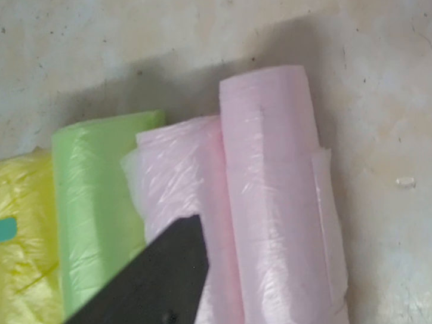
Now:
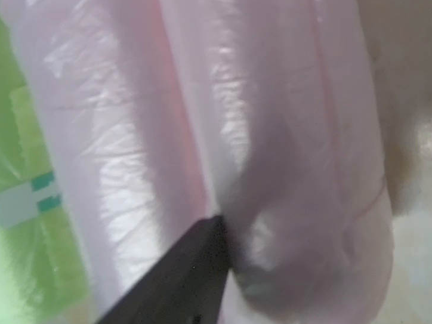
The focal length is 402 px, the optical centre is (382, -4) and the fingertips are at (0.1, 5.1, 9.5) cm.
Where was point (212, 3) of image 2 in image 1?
[262, 200]
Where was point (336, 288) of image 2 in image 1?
out of view
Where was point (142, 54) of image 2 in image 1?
[215, 226]
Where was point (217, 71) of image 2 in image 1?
[261, 235]
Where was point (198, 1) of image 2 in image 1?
[251, 196]
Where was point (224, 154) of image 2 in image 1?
[260, 284]
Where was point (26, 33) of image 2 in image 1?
[156, 215]
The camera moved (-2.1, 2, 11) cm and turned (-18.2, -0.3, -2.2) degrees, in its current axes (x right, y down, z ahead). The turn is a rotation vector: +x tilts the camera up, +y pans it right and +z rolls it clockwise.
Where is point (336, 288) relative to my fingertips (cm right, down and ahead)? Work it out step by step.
In image 1: out of view, so can't triangulate
Depth by eye ≈ 9.1 cm
Right of the camera ≈ -1.1 cm
Down from the camera ≈ 6.2 cm
From the fingertips = (right, down, depth) - fingertips = (-1.1, 6.2, 9.1) - (0.1, 5.1, 9.5) = (-1.2, 1.1, -0.4) cm
Between the fingers? yes
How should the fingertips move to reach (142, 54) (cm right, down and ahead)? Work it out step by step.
In image 1: (215, 226)
Lens distortion: small
With the camera's turn undone = (215, 226) rotated by (18.2, 0.3, 2.2) degrees = (231, 73)
Disparity in x = 231 - 142 = 89 px
Pixels from centre = 231 - 382 = -151 px
Depth = (focal length × move right - pixels from centre × move ahead) / disparity = (402 × (-2.1) - (-151) × 11) / 89 = (-844.2 - (-1661)) / 89 = 816.8 / 89 = 9.2 cm
Right of the camera = (x - centre x) × depth / focal length = (142 - 382) × 9.2 / 402 = -5.5 cm
Down from the camera = (y - centre y) × depth / focal length = (54 - (-4)) × 9.2 / 402 = 1.3 cm
From the fingertips = (right, down, depth) - fingertips = (-5.5, 1.3, 9.2) - (0.1, 5.1, 9.5) = (-5.6, -3.8, -0.3) cm
Between the fingers? no
